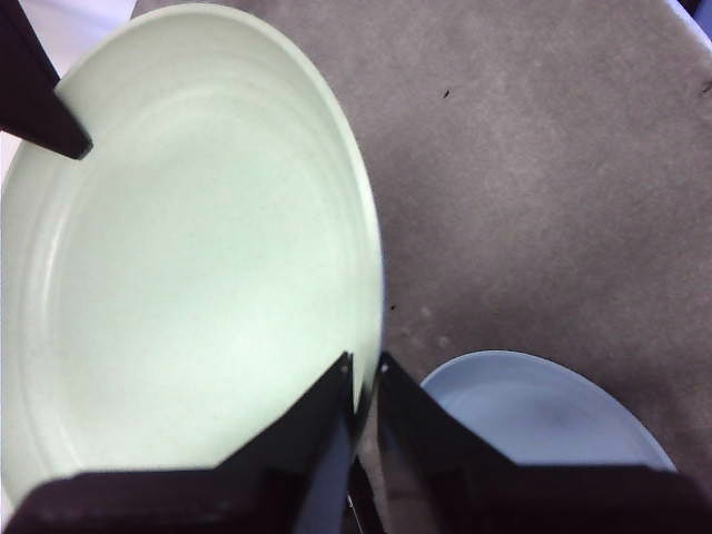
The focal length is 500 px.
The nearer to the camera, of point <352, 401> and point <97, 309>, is point <352, 401>.
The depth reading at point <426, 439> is nine centimetres.
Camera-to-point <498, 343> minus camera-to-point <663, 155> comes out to seven centimetres.
